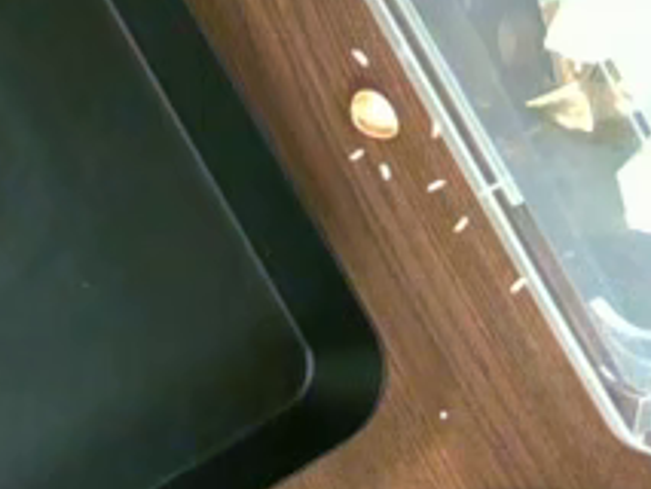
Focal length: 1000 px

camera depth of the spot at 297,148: 36 cm.
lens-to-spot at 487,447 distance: 37 cm.
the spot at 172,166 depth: 34 cm.
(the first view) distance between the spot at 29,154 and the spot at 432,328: 16 cm.
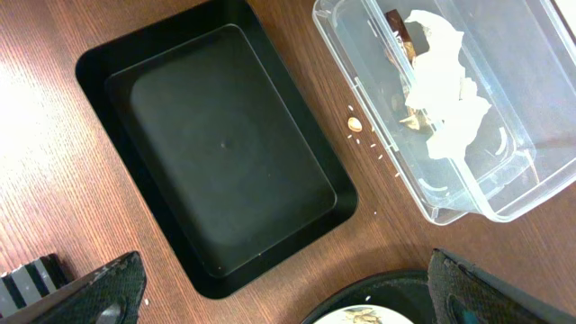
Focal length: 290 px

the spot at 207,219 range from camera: 32 cm.
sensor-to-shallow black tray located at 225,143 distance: 33 cm.
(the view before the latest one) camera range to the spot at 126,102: 34 cm.
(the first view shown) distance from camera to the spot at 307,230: 33 cm.
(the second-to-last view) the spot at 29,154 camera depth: 32 cm.
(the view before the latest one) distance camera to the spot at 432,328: 37 cm.
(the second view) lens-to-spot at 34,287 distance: 27 cm.
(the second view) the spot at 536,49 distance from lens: 33 cm.
